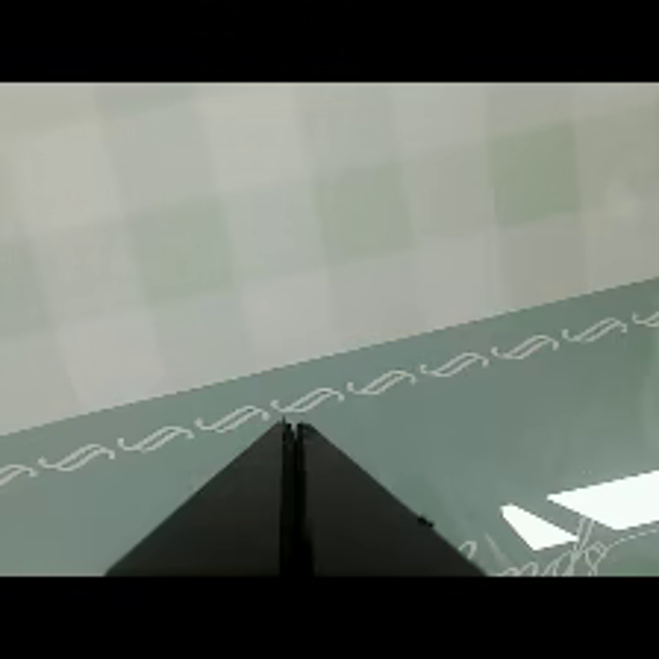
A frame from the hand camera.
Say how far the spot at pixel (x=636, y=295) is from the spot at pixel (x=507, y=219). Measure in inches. 3.0 inches
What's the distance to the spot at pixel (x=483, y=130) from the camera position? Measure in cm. 30.8 centimetres
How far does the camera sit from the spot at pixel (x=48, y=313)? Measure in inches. 11.7 inches
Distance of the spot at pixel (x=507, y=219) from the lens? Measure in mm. 319 millimetres
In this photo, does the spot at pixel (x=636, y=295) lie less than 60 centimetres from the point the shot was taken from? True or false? True
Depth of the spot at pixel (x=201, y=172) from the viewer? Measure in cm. 29.3 centimetres
